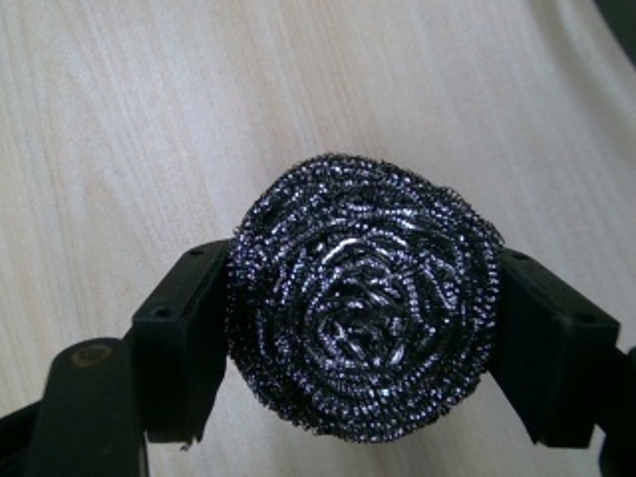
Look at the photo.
For a two-finger grasp, how wide is the round steel-wool scourer? Tell me briefly.
To grasp the round steel-wool scourer, the gripper must open about 4.5cm.
